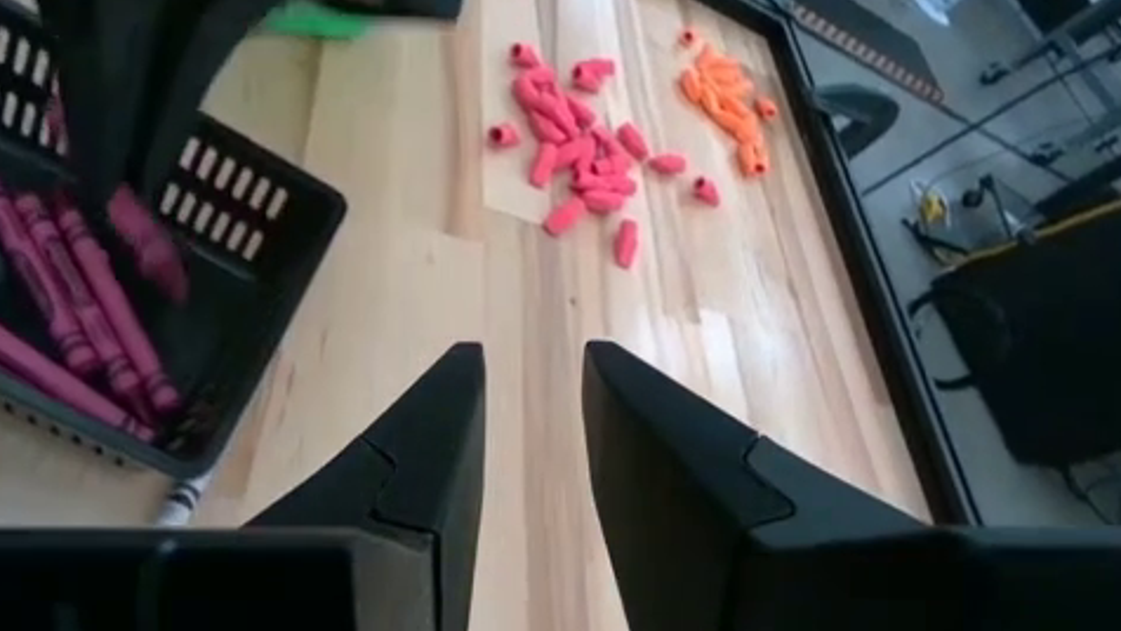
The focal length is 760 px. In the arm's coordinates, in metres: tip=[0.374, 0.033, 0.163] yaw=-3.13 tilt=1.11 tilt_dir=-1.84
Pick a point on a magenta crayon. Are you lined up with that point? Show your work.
Magenta crayon: at (27, 260)
Going straight down, the gripper lands at: (228, 618)
Error right in the image ~ -0.089 m
Error up in the image ~ 0.098 m
Image right, in the arm's axes = (cos(yaw), sin(yaw)) = (cos(-3.13), sin(-3.13)) = (-1.000, -0.012)
Image up, in the arm's axes = (-sin(yaw), cos(yaw)) = (0.012, -1.000)
Move = error right * image right + error up * image up = -0.089 * (-1.000, -0.012) + 0.098 * (0.012, -1.000) = (0.090, -0.097) m
New position = tip + move = (0.374, 0.033) + (0.090, -0.097) = (0.464, -0.064) m
Distance to move = sqrt(0.090**2 + (-0.097)**2) = 0.132 m
Lined up (within 0.02 m)? 0.132 >= 0.02, so no
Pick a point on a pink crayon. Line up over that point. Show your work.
Pink crayon: at (88, 253)
Going straight down, the gripper lands at: (228, 618)
Error right in the image ~ -0.073 m
Error up in the image ~ 0.108 m
Image right, in the arm's axes = (cos(yaw), sin(yaw)) = (cos(-3.13), sin(-3.13)) = (-1.000, -0.012)
Image up, in the arm's axes = (-sin(yaw), cos(yaw)) = (0.012, -1.000)
Move = error right * image right + error up * image up = -0.073 * (-1.000, -0.012) + 0.108 * (0.012, -1.000) = (0.074, -0.107) m
New position = tip + move = (0.374, 0.033) + (0.074, -0.107) = (0.448, -0.074) m
Distance to move = sqrt(0.074**2 + (-0.107)**2) = 0.130 m
Lined up to begin with (within 0.02 m)? 0.130 >= 0.02, so no
